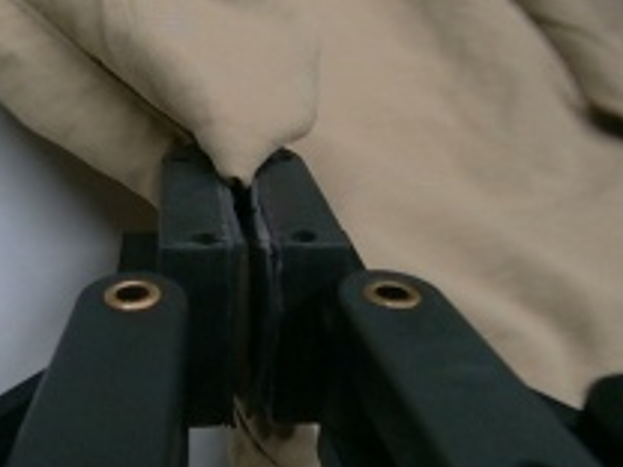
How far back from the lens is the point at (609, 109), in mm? Estimated at 249 millimetres.
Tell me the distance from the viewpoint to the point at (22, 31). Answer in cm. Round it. The camera is 12 centimetres from the point at (22, 31).
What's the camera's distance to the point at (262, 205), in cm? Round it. About 10 centimetres.
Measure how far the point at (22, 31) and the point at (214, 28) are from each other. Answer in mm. Close to 39 millimetres.
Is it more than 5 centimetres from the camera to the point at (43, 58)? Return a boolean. True
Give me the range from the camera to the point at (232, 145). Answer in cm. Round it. The point at (232, 145) sits about 11 centimetres away.
